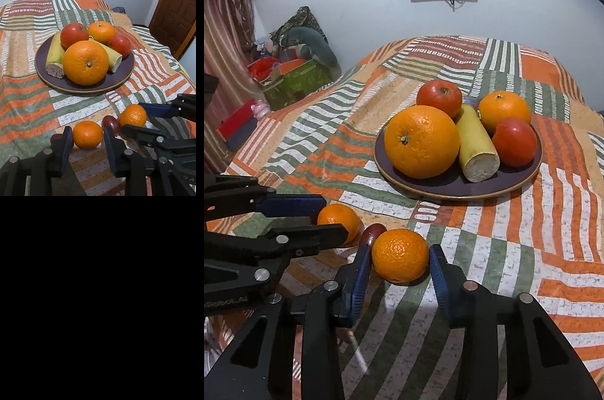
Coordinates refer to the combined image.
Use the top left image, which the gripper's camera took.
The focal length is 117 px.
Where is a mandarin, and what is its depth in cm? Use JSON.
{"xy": [87, 134], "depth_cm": 11.5}
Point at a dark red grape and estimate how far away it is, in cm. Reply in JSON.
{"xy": [108, 122], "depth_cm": 13.7}
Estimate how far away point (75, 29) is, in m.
0.16
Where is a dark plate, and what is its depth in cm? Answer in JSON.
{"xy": [119, 80], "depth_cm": 18.2}
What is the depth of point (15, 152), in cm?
11.5
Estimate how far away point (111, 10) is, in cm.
49.0
